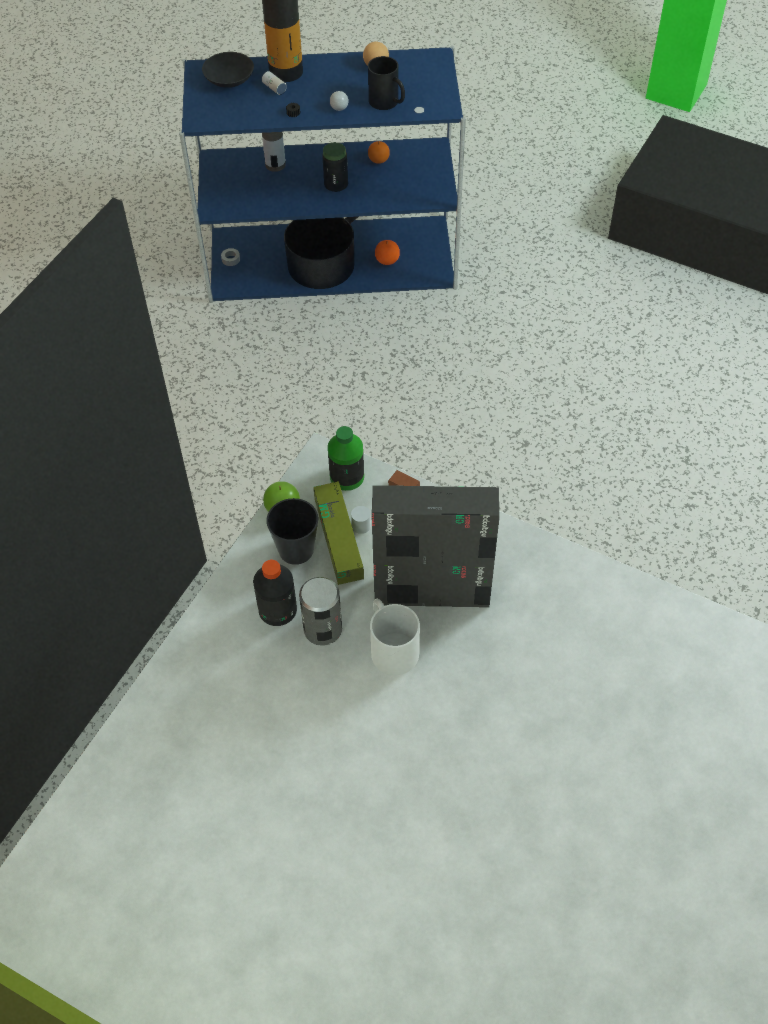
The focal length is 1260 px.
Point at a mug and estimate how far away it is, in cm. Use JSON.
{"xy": [394, 633], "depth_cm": 214.6}
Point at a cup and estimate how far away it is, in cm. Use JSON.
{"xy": [295, 526], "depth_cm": 224.6}
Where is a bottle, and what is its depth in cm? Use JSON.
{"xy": [346, 459], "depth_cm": 224.8}
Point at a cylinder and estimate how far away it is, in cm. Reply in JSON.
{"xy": [361, 519], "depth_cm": 224.0}
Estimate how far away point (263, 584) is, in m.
2.08
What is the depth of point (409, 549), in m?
2.03
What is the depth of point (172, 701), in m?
2.08
